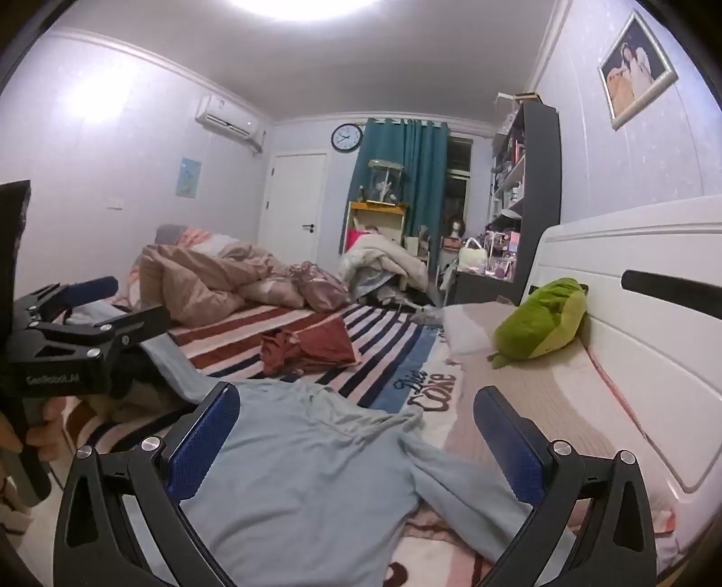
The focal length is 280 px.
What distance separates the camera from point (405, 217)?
9.345 feet

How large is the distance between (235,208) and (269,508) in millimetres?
3423

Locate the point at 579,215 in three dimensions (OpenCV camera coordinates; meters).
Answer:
(1.111, -0.455, 0.993)

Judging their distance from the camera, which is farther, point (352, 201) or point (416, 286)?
point (352, 201)

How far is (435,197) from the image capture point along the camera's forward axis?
2.75 metres

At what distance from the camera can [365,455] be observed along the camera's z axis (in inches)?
16.50

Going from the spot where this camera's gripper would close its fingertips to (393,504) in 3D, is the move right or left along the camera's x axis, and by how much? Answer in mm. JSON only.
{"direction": "right", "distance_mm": 50}

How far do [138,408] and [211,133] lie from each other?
10.167 feet

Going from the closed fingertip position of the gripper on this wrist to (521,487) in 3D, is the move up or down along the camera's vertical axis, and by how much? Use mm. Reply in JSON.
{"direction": "down", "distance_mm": 23}

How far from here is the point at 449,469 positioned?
319 mm

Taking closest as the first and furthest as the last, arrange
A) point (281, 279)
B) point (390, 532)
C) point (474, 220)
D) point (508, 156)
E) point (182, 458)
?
point (182, 458) < point (390, 532) < point (281, 279) < point (508, 156) < point (474, 220)

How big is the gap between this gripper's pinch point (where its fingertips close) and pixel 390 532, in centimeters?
27.1

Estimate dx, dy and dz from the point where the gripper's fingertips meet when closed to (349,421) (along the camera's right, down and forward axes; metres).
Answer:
(-0.012, 0.186, 0.382)

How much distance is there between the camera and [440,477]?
0.31m

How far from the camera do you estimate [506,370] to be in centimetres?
63.7

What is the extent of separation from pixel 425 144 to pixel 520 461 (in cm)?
328.7

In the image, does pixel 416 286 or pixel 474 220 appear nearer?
pixel 416 286

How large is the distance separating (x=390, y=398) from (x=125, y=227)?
250.0 cm

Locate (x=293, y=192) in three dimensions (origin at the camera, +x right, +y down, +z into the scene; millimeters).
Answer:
(-797, -1494, 3340)

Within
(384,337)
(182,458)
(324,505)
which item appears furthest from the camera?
(384,337)

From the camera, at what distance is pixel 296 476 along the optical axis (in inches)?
13.72

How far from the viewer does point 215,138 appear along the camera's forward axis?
240.7 centimetres

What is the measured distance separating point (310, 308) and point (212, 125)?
2604 millimetres

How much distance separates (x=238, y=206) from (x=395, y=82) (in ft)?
7.66

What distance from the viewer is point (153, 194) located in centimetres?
191.9

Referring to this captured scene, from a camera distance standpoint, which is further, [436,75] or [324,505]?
[436,75]

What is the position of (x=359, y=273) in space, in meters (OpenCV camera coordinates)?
(0.029, -0.244, 2.027)
